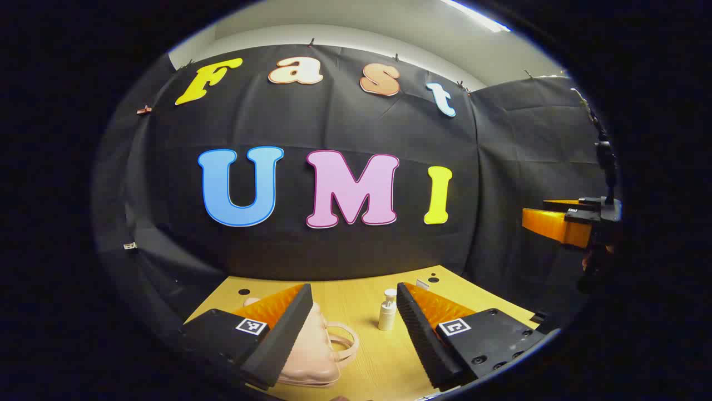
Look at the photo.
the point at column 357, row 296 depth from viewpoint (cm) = 62.0
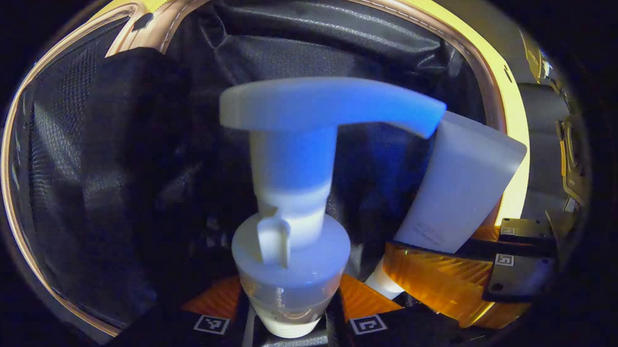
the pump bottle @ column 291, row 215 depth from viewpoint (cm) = 6.3
